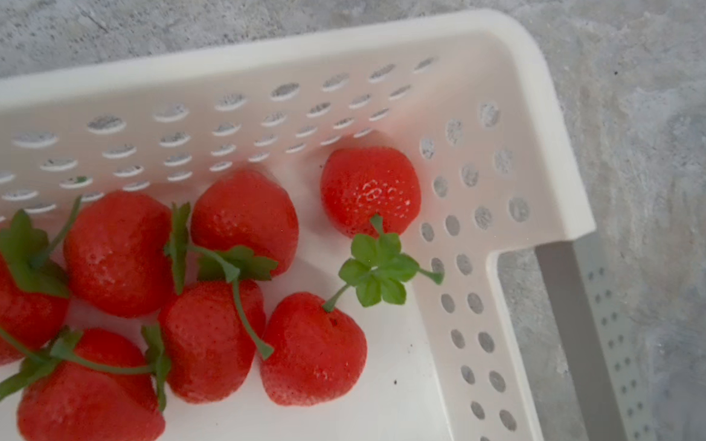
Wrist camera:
the spot at (335, 23) or the spot at (548, 265) farther away: the spot at (335, 23)
the spot at (500, 119) depth (from camera): 130 mm
depth order the spot at (311, 440) vs the spot at (531, 342) - farther: the spot at (531, 342)
shallower of the spot at (566, 255) and the spot at (429, 311): the spot at (566, 255)
